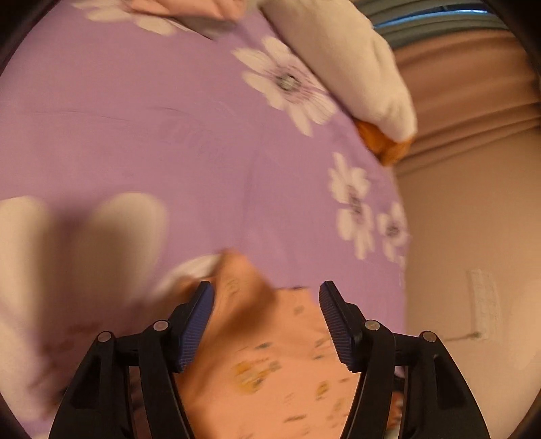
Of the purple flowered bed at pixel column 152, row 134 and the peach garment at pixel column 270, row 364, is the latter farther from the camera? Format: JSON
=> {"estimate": true}
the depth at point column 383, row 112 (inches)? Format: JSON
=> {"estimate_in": 15}
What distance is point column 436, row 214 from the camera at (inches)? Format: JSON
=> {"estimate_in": 42}
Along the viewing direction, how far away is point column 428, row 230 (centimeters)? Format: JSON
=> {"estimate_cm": 107}
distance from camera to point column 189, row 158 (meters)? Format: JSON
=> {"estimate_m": 0.16}
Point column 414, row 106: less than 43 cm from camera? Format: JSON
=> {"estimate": false}
